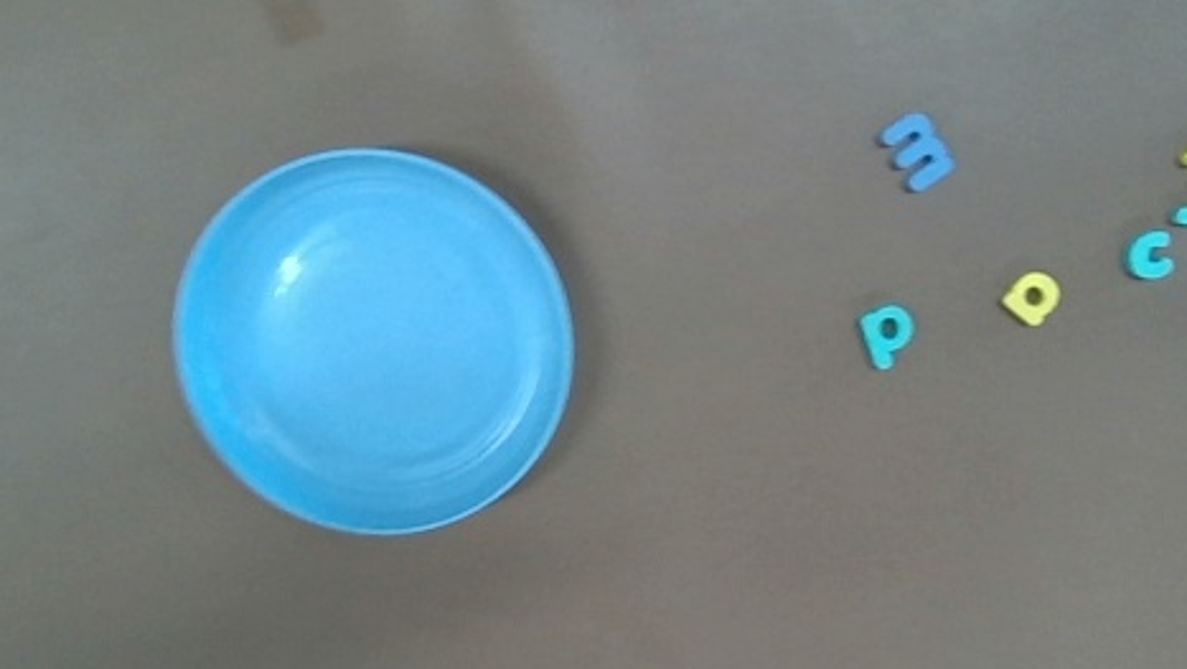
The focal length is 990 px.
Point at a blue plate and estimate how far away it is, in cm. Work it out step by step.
Position in the image: (374, 349)
Edges: (176, 342), (573, 342)
Size in pixels = 573 - 176 = 397 px
Actual size ~ 19.9 cm
Distance from the camera = focal length * actual size / size in pixels = 990 * 19.9 / 397 = 49.6 cm
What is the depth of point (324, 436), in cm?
52.4
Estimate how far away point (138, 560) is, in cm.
54.4
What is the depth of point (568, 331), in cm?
49.8
